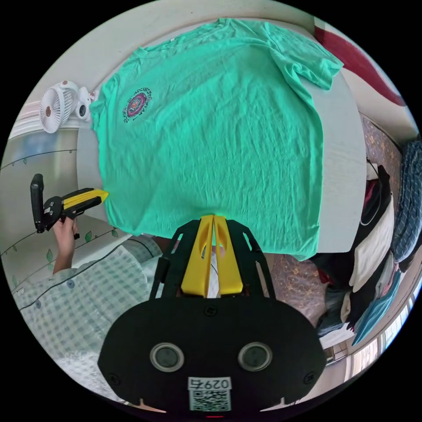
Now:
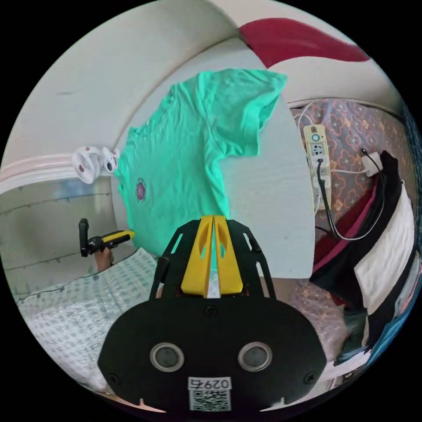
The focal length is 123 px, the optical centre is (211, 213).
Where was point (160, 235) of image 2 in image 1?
[168, 190]
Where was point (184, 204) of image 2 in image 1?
[252, 137]
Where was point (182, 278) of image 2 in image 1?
on the gripper
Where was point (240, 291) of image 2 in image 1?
on the gripper
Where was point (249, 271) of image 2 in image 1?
on the gripper
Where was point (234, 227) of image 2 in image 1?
on the gripper
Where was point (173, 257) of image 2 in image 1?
on the gripper
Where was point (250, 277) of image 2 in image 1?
on the gripper
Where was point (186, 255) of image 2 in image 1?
on the gripper
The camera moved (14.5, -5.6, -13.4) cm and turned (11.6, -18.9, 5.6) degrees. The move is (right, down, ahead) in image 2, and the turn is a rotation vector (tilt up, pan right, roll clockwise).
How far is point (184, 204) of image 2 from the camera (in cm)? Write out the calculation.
Match in image 1: (252, 137)
Lens distortion: too large to triangulate
Depth ≈ 26.3 cm
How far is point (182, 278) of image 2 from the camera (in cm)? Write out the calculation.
Match in image 1: it moves with the camera, so can't triangulate
Depth ≈ 6.3 cm
